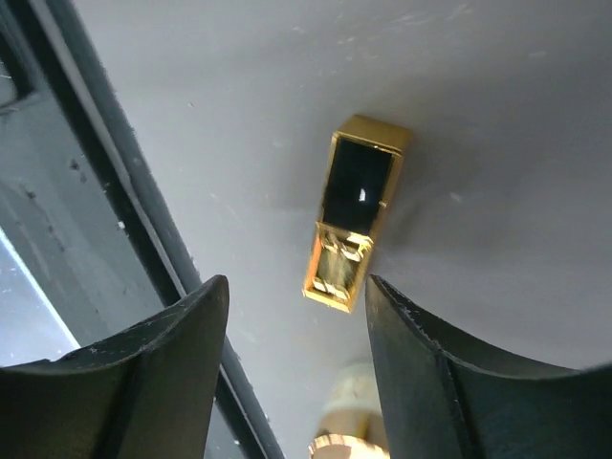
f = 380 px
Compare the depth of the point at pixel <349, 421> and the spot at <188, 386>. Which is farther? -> That would be the point at pixel <349, 421>.
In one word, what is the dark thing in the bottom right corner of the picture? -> Gripper
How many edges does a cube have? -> A cube has twelve edges.
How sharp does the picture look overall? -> Rather soft and blurry
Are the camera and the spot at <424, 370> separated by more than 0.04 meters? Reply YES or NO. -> YES
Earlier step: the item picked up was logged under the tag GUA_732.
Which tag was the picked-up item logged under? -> It was logged under the tag GUA_732.
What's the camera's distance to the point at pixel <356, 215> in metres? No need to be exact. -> Somewhere near 0.13 meters.
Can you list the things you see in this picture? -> I see two dark gripper fingers, a gold-and-black rectangular object, a partly visible gold-and-cream object, and a grey surface with a dark edge along the left.
